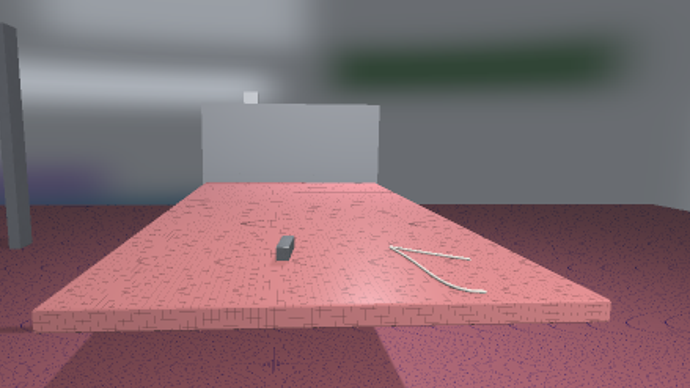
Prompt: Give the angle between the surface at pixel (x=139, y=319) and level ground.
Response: 90°.

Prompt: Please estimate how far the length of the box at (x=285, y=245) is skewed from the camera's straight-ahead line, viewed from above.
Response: 0°.

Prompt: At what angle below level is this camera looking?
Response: 7°.

